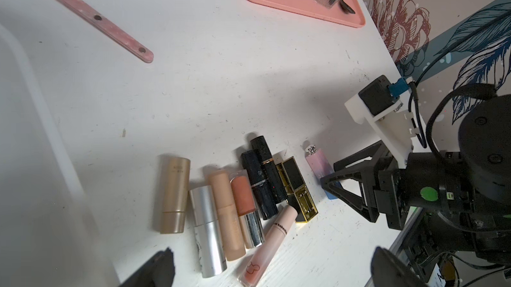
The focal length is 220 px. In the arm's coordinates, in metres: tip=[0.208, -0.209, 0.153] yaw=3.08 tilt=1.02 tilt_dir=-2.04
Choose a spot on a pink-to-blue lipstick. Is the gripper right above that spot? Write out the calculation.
Pink-to-blue lipstick: at (317, 164)
Going straight down, the gripper lands at: (196, 250)
Gap right in the picture ~ 0.164 m
Gap up in the picture ~ 0.104 m
Picture right, in the arm's axes = (cos(yaw), sin(yaw)) = (cos(3.08), sin(3.08)) = (-0.998, 0.062)
Picture up, in the arm's axes = (-sin(yaw), cos(yaw)) = (-0.062, -0.998)
Move = gap right * picture right + gap up * picture up = 0.164 * (-0.998, 0.062) + 0.104 * (-0.062, -0.998) = (-0.170, -0.094) m
New position = tip + move = (0.208, -0.209) + (-0.170, -0.094) = (0.038, -0.303) m
Distance to move = sqrt((-0.170)**2 + (-0.094)**2) = 0.194 m
Lined up (within 0.02 m)? 0.194 >= 0.02, so no
